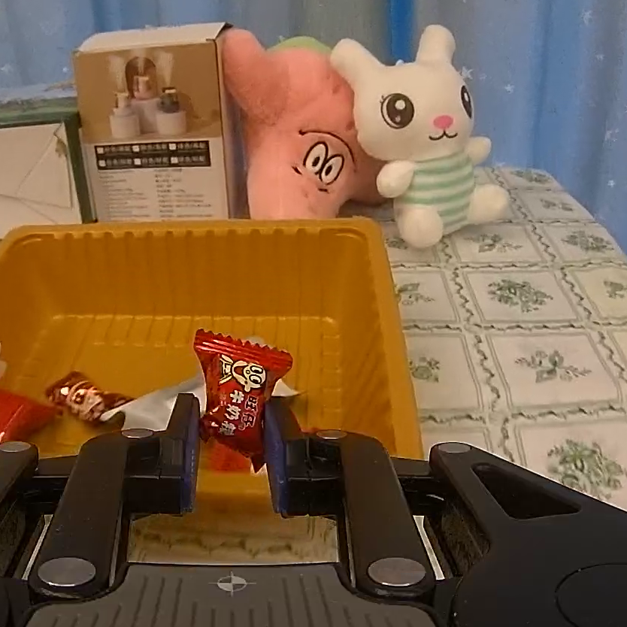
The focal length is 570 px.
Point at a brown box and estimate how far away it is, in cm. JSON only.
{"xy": [159, 122], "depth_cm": 48.8}
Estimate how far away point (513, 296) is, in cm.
40.4
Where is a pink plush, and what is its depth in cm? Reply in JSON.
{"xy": [309, 163], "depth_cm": 48.9}
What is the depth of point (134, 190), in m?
0.527
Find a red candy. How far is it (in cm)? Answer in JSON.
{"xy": [242, 371], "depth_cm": 14.8}
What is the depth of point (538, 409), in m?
0.303
